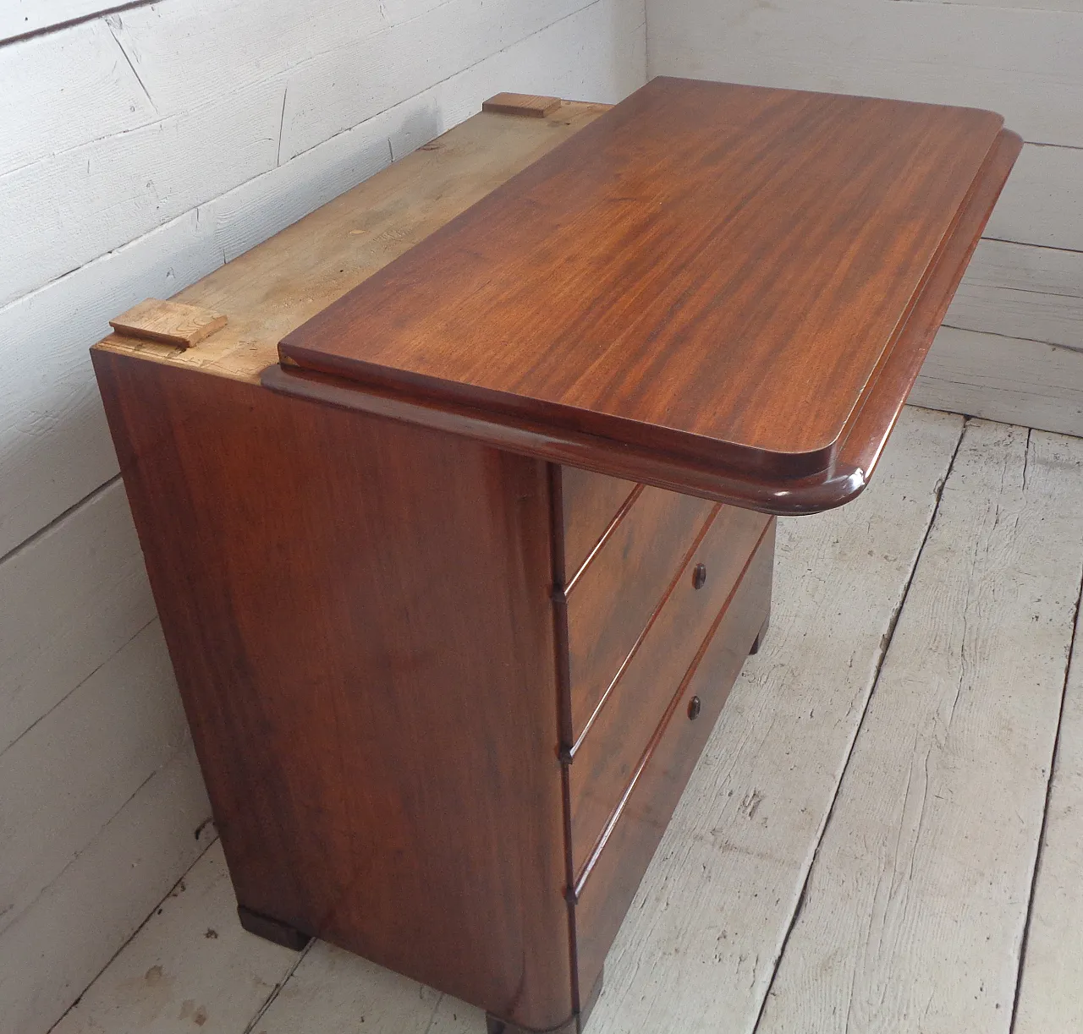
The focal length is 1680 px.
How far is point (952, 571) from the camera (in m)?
2.507
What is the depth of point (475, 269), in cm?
152.9
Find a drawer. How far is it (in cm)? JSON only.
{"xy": [668, 770], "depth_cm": 194.2}
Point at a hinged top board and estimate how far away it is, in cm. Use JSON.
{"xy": [687, 284], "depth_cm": 147.9}
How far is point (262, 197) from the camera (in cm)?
185.3
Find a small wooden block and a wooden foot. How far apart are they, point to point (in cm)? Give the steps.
Small wooden block: at (168, 323), depth ≈ 152.9 cm
Wooden foot: at (272, 929), depth ≈ 195.2 cm
Difference in the image plane ≈ 65.8 cm
Depth difference = 195.2 - 152.9 = 42.3 cm
Straight-line distance = √(difference in the image plane² + depth difference²) = √(65.8² + 42.3²) = 78.2 cm
